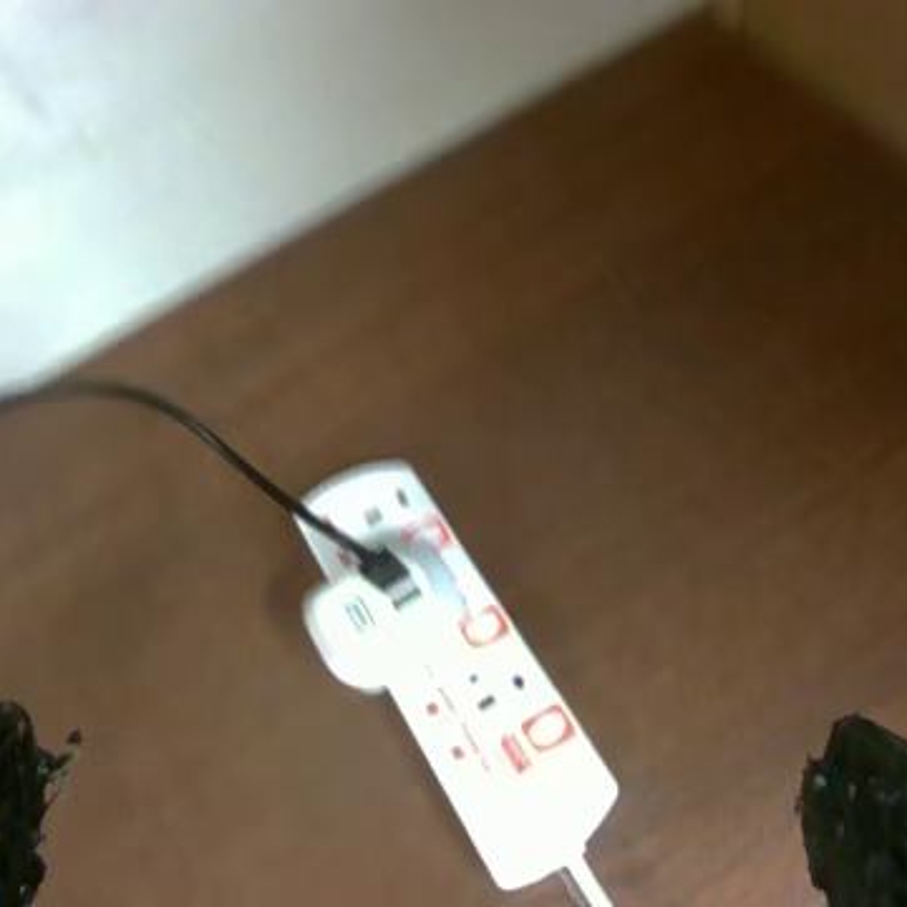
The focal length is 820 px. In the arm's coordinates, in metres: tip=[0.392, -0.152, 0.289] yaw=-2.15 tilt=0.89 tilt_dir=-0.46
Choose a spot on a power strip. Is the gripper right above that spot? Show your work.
Power strip: at (422, 641)
Spot straight below the gripper: (532, 822)
Offset right in the picture ~ -0.045 m
Offset up in the picture ~ 0.072 m
Picture right, in the arm's axes = (cos(yaw), sin(yaw)) = (cos(-2.15), sin(-2.15)) = (-0.547, -0.837)
Picture up, in the arm's axes = (-sin(yaw), cos(yaw)) = (0.837, -0.547)
Move = offset right * picture right + offset up * picture up = -0.045 * (-0.547, -0.837) + 0.072 * (0.837, -0.547) = (0.085, -0.002) m
Goal = tip + move = (0.392, -0.152) + (0.085, -0.002) = (0.477, -0.154) m
Distance to move = sqrt(0.085**2 + (-0.002)**2) = 0.085 m
Lined up (within 0.02 m)? 0.085 >= 0.02, so no
